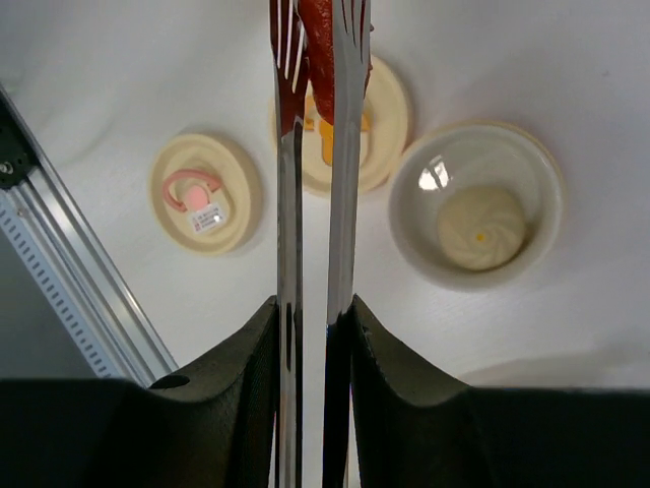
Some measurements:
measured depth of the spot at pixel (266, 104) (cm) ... 33.8
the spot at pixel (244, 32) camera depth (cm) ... 32.8
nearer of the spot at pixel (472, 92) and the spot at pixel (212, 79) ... spot at pixel (472, 92)
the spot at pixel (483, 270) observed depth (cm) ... 27.9
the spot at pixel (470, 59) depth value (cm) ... 27.9
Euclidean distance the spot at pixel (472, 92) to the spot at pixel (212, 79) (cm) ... 21.8
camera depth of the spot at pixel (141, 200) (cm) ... 41.2
